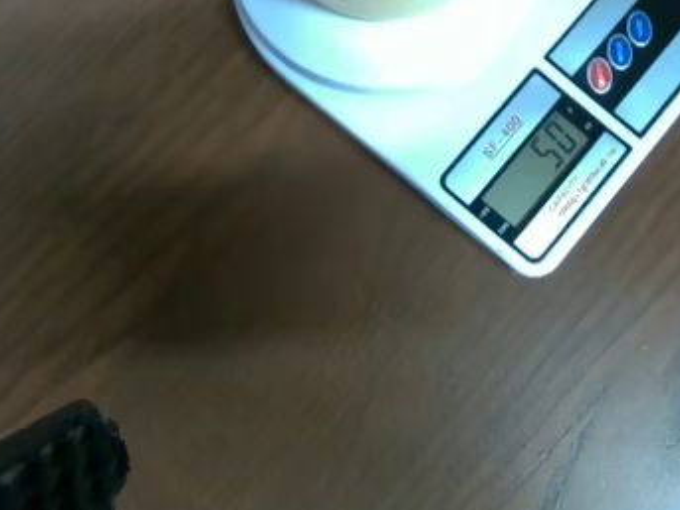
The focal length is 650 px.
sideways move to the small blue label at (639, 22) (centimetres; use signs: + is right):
+10.0
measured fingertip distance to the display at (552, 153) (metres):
0.201
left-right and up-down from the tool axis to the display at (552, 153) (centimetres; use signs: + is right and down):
[+5.9, +2.6]
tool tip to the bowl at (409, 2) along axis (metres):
0.183
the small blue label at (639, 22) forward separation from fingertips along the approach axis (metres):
0.223
